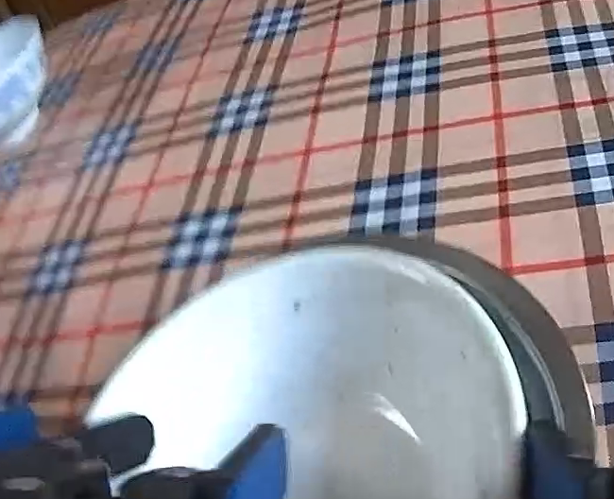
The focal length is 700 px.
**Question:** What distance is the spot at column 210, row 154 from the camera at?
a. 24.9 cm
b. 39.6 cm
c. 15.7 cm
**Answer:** b

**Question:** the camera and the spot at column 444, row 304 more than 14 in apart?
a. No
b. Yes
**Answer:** a

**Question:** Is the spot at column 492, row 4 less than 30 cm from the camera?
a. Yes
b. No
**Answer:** b

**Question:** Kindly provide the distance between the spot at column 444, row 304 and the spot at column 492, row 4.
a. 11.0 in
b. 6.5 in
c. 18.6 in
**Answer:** a

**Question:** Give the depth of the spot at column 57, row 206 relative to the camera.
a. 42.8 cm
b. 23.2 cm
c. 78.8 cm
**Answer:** a

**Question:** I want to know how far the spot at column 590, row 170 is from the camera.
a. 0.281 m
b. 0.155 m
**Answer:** a

